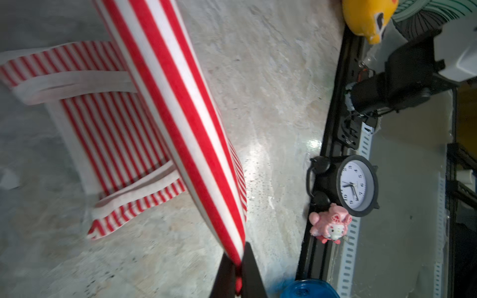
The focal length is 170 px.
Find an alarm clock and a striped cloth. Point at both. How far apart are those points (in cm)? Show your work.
Alarm clock: at (345, 175), depth ~ 31.0 cm
Striped cloth: at (144, 24), depth ~ 4.9 cm
Gap across the image ~ 24.2 cm
Depth gap = 31.0 - 4.9 = 26.1 cm
Distance = sqrt(gap across the image**2 + depth gap**2) = sqrt(24.2**2 + 26.1**2) = 35.6 cm
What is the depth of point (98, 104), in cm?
19.9
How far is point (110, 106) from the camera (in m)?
0.203
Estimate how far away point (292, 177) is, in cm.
30.3
